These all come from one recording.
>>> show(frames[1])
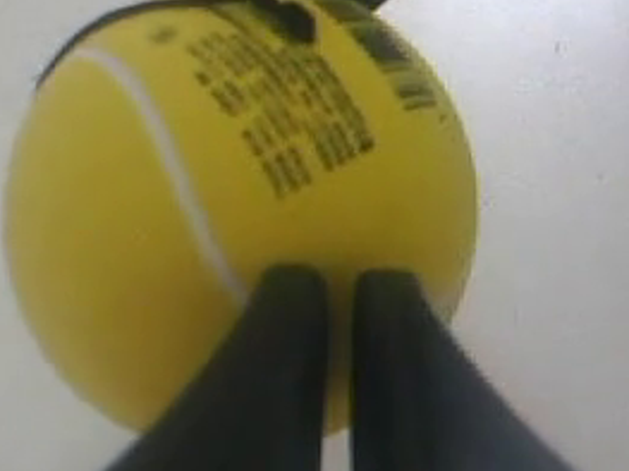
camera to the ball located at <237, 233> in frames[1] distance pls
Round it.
5 inches
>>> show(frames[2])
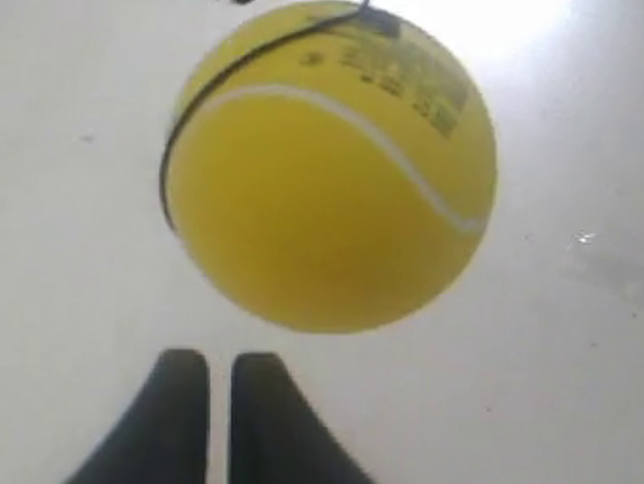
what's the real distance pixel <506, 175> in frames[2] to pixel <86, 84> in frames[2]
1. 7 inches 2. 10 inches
1
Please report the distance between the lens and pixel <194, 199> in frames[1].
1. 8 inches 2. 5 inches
2
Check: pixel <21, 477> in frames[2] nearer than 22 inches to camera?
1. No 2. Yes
2
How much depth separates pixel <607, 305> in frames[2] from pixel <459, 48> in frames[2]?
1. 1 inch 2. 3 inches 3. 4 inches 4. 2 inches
3
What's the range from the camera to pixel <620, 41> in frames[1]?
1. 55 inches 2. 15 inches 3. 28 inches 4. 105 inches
2
